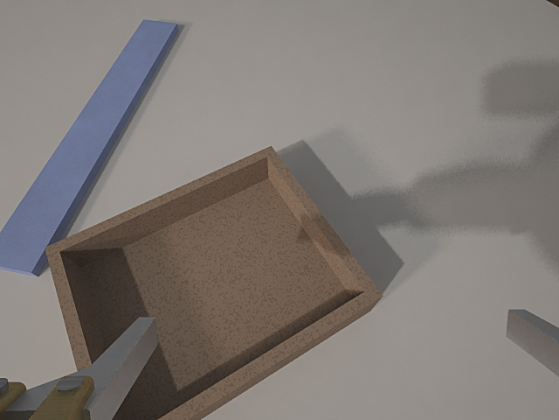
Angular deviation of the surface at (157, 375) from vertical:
90°
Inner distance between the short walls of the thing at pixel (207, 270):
11.7 cm
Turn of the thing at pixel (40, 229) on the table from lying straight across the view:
79°
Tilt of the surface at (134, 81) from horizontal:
0°
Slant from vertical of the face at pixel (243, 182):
0°
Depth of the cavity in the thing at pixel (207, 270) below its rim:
2.1 cm
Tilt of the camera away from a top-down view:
31°
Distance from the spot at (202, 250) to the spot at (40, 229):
9.5 cm
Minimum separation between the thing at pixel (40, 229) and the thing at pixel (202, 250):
1.6 cm
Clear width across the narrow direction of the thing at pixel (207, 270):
9.2 cm
